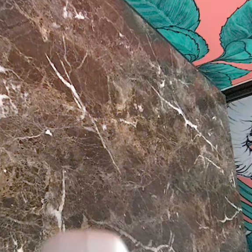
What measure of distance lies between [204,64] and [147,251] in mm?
539

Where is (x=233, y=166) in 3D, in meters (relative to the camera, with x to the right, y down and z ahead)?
(0.271, 0.104, 0.826)

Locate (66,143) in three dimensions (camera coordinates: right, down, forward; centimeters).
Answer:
(-6.9, 1.9, 32.9)

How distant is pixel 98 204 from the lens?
0.349 metres

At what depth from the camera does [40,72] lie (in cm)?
32.4

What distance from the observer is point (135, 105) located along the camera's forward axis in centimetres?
48.0

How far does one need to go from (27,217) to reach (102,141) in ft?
0.501

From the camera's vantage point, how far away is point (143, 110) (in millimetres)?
499

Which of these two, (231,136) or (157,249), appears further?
(231,136)

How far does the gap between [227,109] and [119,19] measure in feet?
1.603

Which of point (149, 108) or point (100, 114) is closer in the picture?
point (100, 114)

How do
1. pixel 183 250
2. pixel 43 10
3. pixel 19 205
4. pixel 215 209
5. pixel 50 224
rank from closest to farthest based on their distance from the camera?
pixel 19 205, pixel 50 224, pixel 43 10, pixel 183 250, pixel 215 209

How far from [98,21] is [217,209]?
0.442 metres

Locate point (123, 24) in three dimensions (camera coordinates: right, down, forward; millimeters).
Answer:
(-10, -149, 508)

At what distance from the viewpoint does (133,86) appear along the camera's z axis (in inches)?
19.19

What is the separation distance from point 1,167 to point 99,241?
0.672 ft

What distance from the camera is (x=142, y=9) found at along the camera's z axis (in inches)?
24.21

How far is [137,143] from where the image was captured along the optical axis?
1.506ft

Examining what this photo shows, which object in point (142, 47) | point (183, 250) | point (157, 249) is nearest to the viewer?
point (157, 249)

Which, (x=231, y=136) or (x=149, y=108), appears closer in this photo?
(x=149, y=108)

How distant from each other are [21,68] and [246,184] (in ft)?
2.475

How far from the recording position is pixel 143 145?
1.550 feet

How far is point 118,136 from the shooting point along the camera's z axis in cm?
41.8
